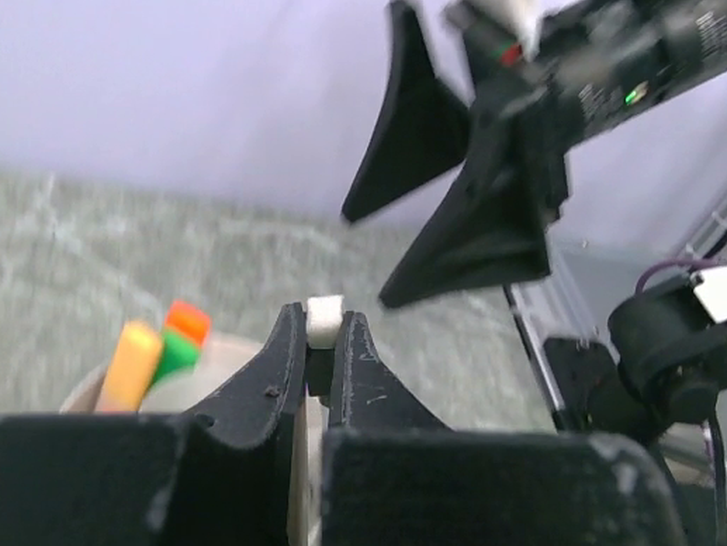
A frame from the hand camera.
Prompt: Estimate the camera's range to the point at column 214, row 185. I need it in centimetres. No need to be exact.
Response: I'd say 61 centimetres.

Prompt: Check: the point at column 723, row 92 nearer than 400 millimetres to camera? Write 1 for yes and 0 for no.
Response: 0

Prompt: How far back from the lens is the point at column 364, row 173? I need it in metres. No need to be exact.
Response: That's 0.30 metres.

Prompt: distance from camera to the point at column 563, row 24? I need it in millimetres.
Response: Its depth is about 229 millimetres.

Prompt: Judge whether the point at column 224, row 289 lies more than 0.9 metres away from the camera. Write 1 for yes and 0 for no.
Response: 0

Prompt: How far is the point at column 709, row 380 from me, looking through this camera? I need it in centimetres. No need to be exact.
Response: Somewhere near 39 centimetres.

